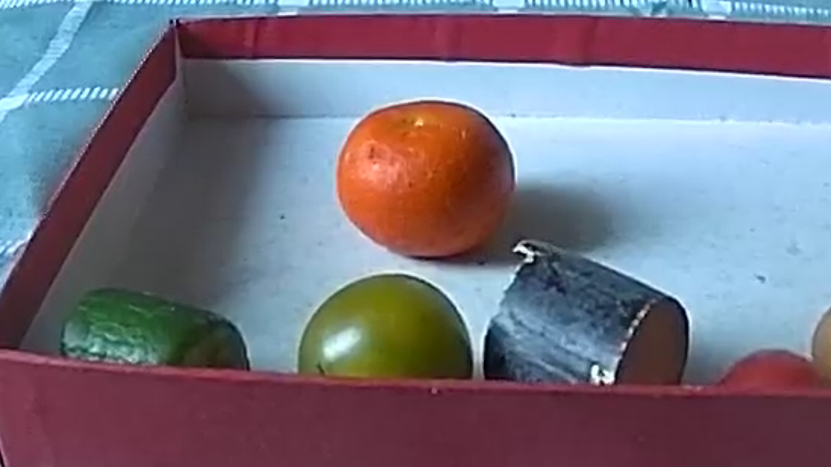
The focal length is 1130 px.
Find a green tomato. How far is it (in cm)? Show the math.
Position in the image: (385, 329)
Endpoints: (306, 325), (466, 328)
Size in the image = √((466 − 306)² + (328 − 325)²) = 160 px
Actual size ≈ 3.1 cm
Depth = focal length × actual size / size in the image = 1130 × 3.1 / 160 = 21.9 cm
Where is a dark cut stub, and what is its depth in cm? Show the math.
Position in the image: (587, 322)
Endpoints: (497, 310), (687, 325)
Size in the image = √((687 − 497)² + (325 − 310)²) = 191 px
Actual size ≈ 3.8 cm
Depth = focal length × actual size / size in the image = 1130 × 3.8 / 191 = 22.5 cm
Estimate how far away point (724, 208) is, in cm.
31.0
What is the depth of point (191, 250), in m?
0.297
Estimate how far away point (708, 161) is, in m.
0.333
